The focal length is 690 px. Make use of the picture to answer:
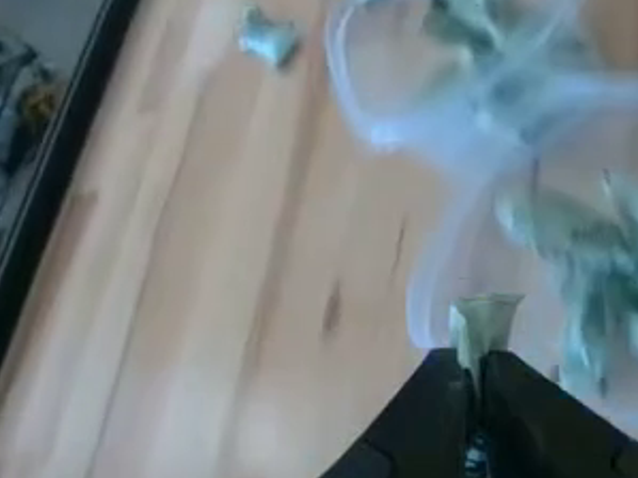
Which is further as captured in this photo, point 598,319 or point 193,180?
point 193,180

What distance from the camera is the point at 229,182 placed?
367 millimetres

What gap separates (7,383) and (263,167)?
22.4 centimetres

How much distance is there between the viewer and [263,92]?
0.38 m

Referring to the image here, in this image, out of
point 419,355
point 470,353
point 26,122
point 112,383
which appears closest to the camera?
point 470,353

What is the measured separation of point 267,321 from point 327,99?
112mm

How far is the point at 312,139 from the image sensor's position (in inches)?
13.09

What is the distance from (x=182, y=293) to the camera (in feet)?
1.17

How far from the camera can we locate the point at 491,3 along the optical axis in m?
0.23

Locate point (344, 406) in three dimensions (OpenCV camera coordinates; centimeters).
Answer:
(1.0, 6.2, 25.4)

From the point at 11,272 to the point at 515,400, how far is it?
0.45 meters

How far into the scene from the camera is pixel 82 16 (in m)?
3.44

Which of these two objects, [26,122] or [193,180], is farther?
[26,122]

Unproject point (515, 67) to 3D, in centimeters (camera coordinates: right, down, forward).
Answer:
(5.7, -5.0, 19.6)

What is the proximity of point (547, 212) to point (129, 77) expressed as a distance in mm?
394

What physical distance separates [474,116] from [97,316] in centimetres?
27.1

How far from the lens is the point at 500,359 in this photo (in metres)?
0.10

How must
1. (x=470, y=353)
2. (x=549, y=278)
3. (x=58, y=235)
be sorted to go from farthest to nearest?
(x=58, y=235)
(x=549, y=278)
(x=470, y=353)

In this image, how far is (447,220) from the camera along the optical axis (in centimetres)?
25.5

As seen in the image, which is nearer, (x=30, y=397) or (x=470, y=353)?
(x=470, y=353)

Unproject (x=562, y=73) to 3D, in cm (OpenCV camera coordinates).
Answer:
(7.7, -5.2, 21.1)

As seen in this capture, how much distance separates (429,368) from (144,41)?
0.47 meters

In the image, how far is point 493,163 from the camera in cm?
24.1
